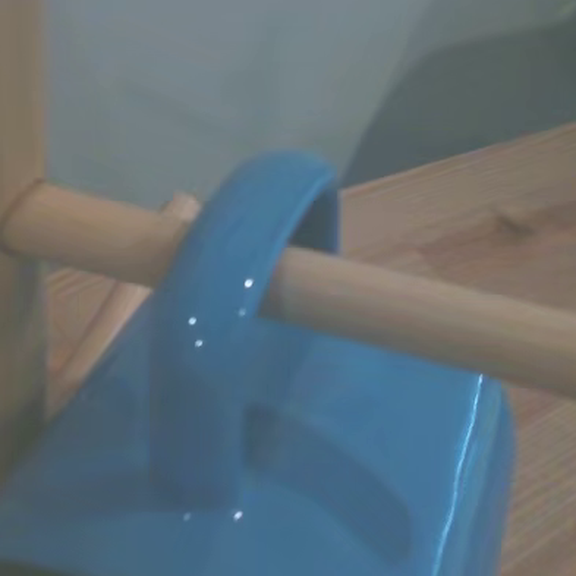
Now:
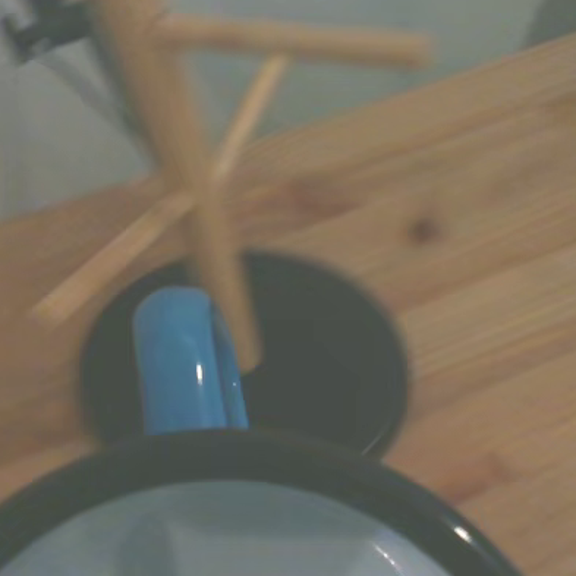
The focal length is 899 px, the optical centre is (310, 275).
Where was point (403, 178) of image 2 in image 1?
hidden
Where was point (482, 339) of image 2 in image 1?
hidden
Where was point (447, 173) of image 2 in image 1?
hidden
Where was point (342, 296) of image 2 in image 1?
hidden
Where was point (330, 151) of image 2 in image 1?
hidden
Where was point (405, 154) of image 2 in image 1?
hidden
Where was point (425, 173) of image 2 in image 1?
hidden
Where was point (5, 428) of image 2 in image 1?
out of view
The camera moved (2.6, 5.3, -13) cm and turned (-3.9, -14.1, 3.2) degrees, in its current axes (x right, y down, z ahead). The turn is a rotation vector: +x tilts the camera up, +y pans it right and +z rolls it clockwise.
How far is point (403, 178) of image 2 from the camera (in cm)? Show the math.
In image 1: hidden, so can't triangulate
Estimated depth ≈ 52.5 cm
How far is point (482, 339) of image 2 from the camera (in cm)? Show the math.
In image 1: hidden, so can't triangulate
Estimated depth ≈ 44.4 cm
